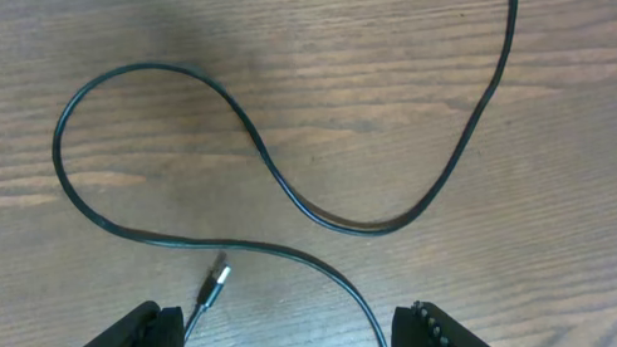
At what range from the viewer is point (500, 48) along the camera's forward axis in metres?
0.356

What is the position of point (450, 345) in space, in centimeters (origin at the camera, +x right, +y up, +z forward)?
(2.7, -3.3, 7.8)

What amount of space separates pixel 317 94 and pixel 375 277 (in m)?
0.146

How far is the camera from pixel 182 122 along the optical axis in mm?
303

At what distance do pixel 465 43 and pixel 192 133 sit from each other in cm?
23.8

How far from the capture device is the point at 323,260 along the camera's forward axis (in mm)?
298

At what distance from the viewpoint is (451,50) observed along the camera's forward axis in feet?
1.143

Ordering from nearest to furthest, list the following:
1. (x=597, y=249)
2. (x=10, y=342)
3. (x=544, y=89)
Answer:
(x=10, y=342) → (x=597, y=249) → (x=544, y=89)

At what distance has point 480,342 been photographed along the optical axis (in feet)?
0.241

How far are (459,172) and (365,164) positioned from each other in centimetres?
7.6

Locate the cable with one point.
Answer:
(264,155)

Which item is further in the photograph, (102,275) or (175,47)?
(175,47)

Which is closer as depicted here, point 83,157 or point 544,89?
point 83,157

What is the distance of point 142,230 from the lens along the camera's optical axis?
0.283 meters

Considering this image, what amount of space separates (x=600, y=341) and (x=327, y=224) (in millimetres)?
229

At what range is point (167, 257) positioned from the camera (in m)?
0.282

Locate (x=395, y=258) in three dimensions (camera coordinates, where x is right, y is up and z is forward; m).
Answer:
(0.064, -0.063, 0.306)

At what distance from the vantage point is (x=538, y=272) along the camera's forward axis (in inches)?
12.64
